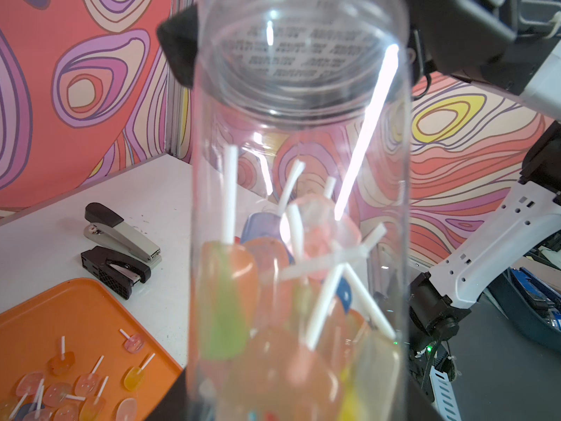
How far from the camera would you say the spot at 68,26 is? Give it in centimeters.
approximately 43.0 centimeters
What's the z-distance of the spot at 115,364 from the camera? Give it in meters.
approximately 0.309 meters
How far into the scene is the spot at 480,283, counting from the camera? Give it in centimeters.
approximately 35.0 centimeters
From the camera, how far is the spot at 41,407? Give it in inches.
approximately 10.2 inches
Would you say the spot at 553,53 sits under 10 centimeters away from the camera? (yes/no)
no
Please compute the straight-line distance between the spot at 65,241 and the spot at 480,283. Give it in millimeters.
approximately 687 millimeters
